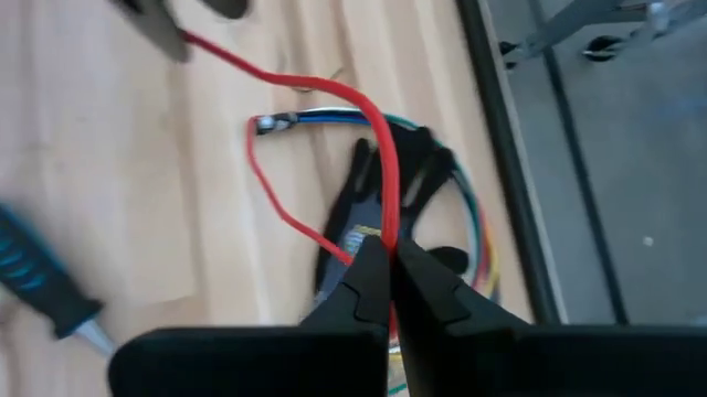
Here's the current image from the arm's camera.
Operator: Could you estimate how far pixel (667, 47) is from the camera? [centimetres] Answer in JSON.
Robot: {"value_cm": 187.3}
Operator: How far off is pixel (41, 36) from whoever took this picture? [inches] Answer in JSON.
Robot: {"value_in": 11.2}
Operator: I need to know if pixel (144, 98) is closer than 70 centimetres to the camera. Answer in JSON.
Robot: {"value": true}
